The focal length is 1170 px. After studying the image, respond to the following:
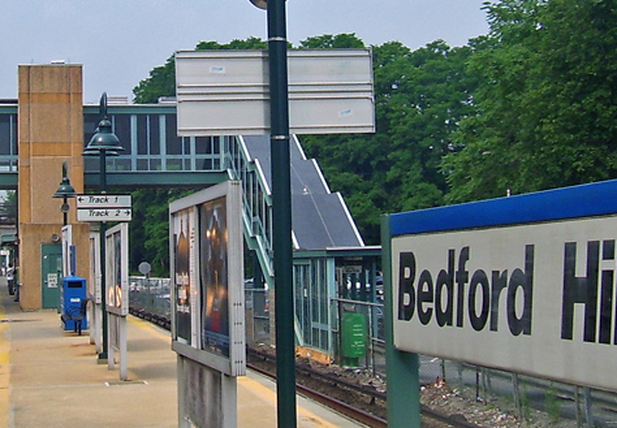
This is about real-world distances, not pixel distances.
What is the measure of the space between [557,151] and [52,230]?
20996 mm

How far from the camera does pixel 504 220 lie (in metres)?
4.40

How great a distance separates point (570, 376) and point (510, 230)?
65 centimetres

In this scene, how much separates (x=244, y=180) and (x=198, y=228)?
125 feet

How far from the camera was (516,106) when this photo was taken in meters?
44.3

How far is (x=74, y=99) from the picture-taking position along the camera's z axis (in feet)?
160

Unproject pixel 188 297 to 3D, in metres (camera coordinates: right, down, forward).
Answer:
(-1.01, 0.70, 9.84)

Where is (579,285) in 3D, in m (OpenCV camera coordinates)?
(0.87, 0.23, 3.89)

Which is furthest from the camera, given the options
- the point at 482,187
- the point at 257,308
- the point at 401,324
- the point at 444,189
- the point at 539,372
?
the point at 444,189

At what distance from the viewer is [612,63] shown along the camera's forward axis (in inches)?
1530

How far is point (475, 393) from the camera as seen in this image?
1680cm

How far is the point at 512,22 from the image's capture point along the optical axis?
5962cm

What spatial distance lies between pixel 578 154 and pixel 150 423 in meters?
27.6

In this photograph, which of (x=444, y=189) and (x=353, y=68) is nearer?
(x=353, y=68)

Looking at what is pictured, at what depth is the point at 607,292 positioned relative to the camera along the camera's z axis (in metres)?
3.74

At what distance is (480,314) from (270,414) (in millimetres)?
9504

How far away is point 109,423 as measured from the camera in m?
13.7

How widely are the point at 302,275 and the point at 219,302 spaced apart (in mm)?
16215

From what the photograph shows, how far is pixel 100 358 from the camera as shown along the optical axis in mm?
21907

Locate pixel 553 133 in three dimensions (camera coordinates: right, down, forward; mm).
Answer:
(8016, -2673, 39155)

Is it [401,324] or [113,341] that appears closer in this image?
[401,324]

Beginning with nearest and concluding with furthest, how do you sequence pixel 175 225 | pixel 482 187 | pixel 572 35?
pixel 175 225
pixel 572 35
pixel 482 187
